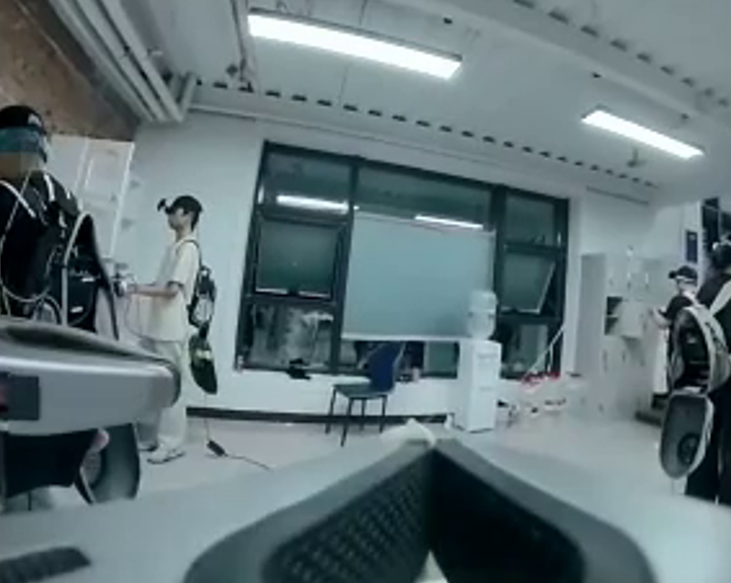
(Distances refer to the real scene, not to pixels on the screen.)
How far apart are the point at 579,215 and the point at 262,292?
3.56m

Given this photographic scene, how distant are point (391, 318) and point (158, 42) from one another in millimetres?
3173

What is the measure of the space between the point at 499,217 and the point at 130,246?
3.59 metres

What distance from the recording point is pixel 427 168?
12.734 ft

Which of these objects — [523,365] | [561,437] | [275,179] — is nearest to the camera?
[561,437]

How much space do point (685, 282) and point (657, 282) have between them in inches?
44.87

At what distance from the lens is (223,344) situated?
3.42m

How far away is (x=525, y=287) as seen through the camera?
426.5 cm

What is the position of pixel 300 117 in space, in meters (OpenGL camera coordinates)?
(-0.623, 1.567, -3.345)

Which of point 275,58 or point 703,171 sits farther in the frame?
point 703,171

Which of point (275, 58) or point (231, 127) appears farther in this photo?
point (231, 127)

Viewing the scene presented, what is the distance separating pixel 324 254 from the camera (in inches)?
150.17

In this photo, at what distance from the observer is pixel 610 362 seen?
11.579 feet

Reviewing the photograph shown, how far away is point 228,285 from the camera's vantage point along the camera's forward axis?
343.7 cm

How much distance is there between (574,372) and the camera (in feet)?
12.68

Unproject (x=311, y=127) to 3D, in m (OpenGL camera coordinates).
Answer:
(-0.533, 1.500, -3.422)

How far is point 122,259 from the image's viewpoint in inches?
111.08

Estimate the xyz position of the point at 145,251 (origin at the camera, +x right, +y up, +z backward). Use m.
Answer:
(-1.909, 0.314, -3.231)

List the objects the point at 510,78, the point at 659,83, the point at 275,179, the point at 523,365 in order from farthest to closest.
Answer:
the point at 523,365 > the point at 275,179 > the point at 510,78 > the point at 659,83

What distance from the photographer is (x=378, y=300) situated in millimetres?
3895

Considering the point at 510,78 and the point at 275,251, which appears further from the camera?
the point at 275,251

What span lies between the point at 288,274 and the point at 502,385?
93.16 inches

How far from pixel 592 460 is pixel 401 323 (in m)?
2.17
